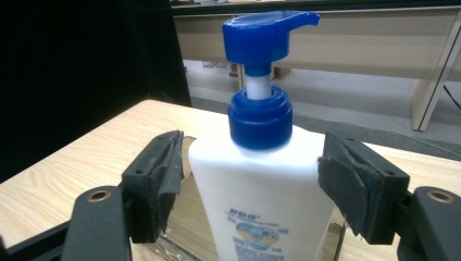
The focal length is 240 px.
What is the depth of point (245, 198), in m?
0.145
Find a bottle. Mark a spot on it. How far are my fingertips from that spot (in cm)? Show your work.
Where the fingertips would meet: pixel (248, 144), depth ≈ 11.2 cm
Bottle: pixel (270, 207), depth ≈ 14.2 cm
Forward = object depth − fingertip depth = 14.2 − 11.2 = 3.0 cm
Right of the fingertips ≈ 1.5 cm
Down from the fingertips ≈ 4.0 cm
Straight-line distance = √(forward² + right² + down²) = √(3.0² + 1.5² + 4.0²) = 5.2 cm
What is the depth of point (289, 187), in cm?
13.1
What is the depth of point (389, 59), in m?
1.269
